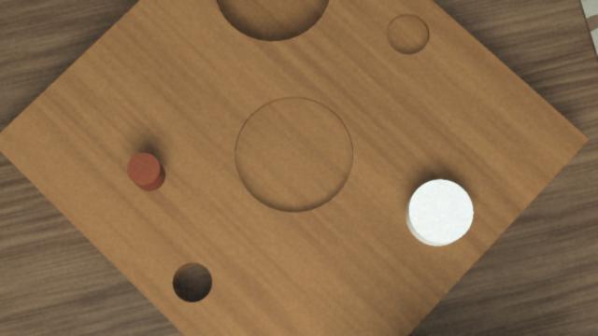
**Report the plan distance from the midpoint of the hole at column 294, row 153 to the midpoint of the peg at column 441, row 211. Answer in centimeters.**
6.7 cm

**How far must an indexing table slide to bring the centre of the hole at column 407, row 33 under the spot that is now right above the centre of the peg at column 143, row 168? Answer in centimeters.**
13.0 cm

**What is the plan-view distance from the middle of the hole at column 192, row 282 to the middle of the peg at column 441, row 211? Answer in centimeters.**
10.8 cm

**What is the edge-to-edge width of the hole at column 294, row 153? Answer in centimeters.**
5.2 cm

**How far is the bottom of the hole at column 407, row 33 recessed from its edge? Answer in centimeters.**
0.4 cm

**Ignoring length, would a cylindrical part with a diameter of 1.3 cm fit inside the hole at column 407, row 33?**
Yes

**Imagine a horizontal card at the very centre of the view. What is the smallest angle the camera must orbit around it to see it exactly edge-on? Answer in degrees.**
79 deg

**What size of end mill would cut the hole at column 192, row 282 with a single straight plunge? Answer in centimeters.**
1.7 cm

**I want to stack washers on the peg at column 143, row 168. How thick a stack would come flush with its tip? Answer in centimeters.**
1.6 cm

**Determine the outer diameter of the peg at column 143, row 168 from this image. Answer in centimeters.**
1.4 cm

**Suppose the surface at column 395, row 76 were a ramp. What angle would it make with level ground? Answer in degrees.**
0 deg

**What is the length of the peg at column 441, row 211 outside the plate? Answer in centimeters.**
1.2 cm

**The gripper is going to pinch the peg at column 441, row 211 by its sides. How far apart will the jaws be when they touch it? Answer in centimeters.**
2.7 cm

